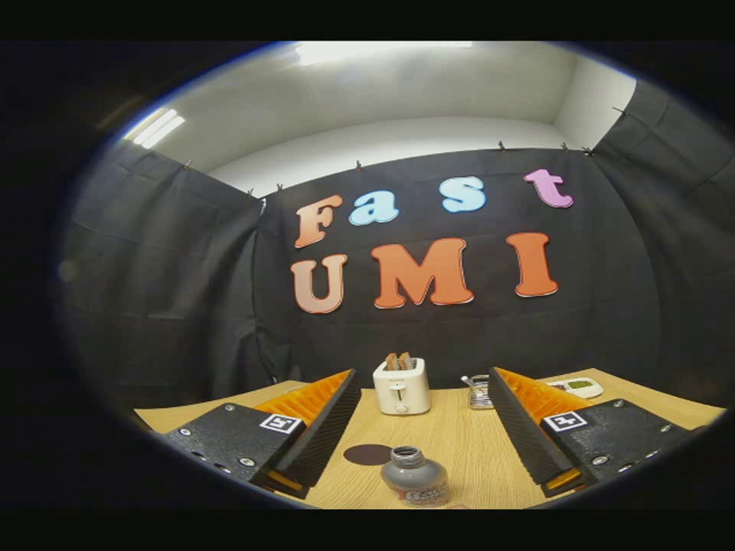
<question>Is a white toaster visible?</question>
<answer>yes</answer>
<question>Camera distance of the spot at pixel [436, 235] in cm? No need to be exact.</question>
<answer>It's 87 cm away.</answer>
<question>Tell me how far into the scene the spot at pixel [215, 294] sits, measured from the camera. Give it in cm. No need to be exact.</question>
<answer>91 cm or so.</answer>
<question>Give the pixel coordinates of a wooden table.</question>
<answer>[449, 435]</answer>
